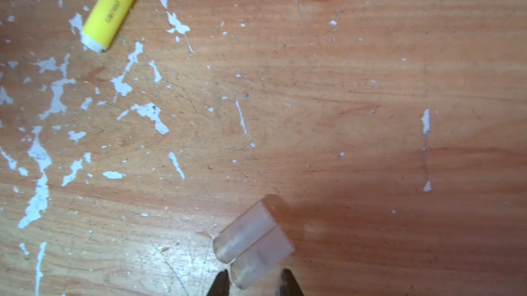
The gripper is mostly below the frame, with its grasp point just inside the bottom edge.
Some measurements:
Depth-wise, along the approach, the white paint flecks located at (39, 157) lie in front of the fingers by 0.084 m.
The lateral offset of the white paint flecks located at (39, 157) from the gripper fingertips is 0.156 m left.
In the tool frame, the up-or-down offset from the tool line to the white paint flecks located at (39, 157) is 0.014 m up.
